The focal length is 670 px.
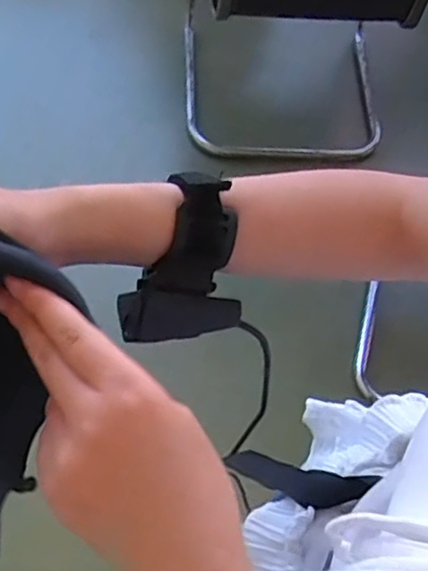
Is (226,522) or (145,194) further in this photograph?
(145,194)

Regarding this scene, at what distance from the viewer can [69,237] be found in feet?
1.096

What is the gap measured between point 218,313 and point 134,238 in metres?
0.073

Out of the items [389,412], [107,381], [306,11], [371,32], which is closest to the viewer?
[107,381]

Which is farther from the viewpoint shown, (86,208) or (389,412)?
(389,412)

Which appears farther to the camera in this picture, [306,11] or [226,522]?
[306,11]

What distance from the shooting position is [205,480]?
27.9 centimetres

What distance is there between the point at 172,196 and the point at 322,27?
1460 mm

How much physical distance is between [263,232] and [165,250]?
5.8 centimetres

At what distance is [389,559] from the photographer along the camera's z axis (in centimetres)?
25.5

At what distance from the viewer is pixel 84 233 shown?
33.8 centimetres

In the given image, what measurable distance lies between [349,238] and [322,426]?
0.815 feet

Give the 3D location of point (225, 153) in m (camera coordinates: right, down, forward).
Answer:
(0.026, -0.331, 1.677)

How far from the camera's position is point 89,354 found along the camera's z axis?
10.77 inches

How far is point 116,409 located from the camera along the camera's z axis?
26.4 cm

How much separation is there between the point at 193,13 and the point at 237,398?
51.55 inches

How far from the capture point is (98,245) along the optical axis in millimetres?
347

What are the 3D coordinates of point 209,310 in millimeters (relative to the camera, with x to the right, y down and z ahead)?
(-3, 15, 390)

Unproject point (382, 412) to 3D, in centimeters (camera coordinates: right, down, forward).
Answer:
(12.1, 9.2, 49.0)

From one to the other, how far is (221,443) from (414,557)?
459mm

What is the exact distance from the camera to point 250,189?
369mm

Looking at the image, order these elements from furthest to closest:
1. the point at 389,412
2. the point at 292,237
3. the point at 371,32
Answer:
the point at 371,32, the point at 389,412, the point at 292,237

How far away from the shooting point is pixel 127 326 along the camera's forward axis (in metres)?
0.372
